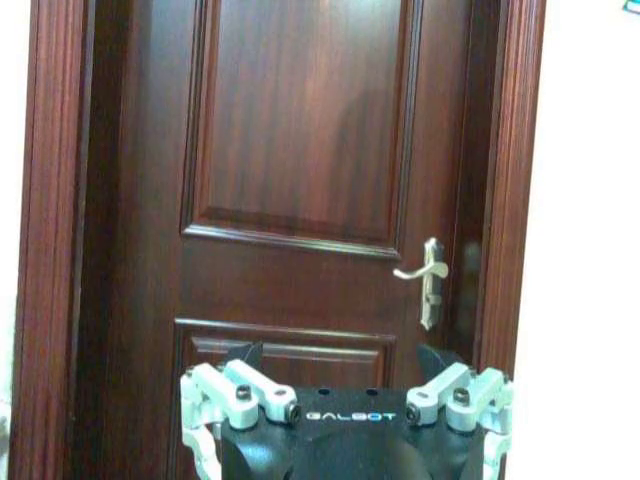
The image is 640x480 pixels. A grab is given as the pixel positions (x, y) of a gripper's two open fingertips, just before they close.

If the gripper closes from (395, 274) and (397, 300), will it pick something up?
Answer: No

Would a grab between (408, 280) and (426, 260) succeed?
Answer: No

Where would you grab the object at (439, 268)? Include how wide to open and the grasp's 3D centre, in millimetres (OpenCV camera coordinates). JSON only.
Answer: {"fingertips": [[415, 260], [415, 281]], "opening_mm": 33, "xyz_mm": [183, 40, 660]}

